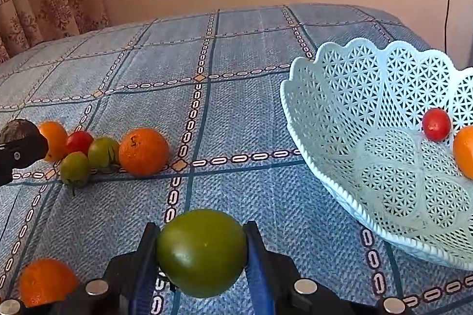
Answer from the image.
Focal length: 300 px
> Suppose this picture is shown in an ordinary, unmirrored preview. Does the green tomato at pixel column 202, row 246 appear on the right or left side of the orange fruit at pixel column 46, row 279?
right
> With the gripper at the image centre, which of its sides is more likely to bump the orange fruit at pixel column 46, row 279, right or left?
left
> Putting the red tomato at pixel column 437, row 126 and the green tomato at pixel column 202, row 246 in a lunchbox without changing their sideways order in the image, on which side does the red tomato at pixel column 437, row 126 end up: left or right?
right
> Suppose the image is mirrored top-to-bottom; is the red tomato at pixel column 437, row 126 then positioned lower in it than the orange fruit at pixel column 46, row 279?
yes
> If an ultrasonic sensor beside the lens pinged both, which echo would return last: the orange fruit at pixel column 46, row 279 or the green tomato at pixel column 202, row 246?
the orange fruit
